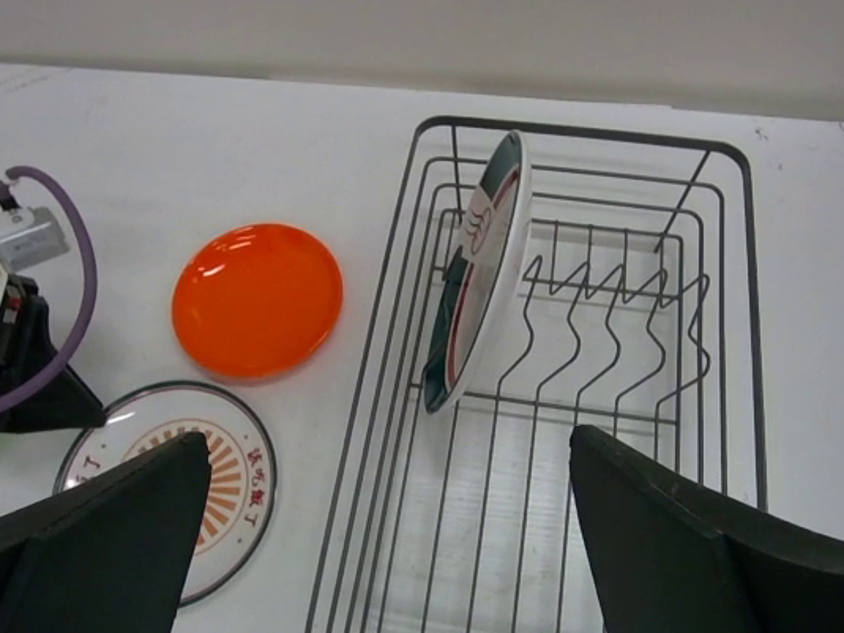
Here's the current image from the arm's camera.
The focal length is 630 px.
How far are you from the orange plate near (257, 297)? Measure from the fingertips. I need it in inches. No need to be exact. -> Measured at the fingertips, my distance to the orange plate near (257, 297) is 17 inches.
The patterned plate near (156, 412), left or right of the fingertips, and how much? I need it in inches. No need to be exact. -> The sideways correction needed to align the end effector with the patterned plate near (156, 412) is 8 inches to the left.
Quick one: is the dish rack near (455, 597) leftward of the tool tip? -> No
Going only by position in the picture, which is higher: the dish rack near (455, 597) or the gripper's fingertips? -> The gripper's fingertips are higher in the picture.
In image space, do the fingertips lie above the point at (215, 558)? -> Yes.
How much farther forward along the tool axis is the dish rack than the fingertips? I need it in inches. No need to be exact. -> The forward offset of the dish rack from the gripper's fingertips along the gripper's axis is 3 inches.
